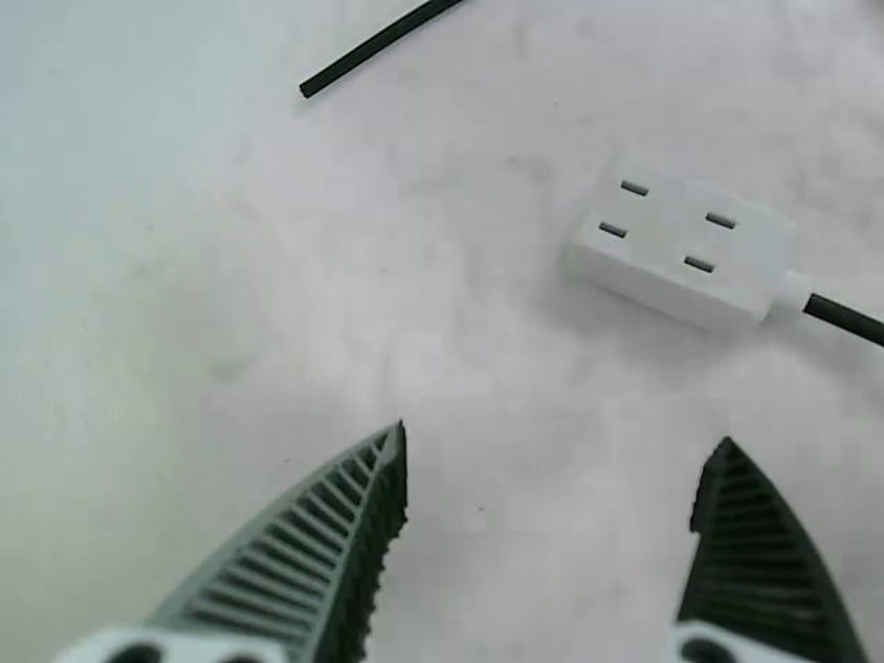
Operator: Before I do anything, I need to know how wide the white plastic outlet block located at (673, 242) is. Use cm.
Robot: About 3.4 centimeters, judging by the image.
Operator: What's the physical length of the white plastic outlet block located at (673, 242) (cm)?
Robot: 5.0 centimeters or so.
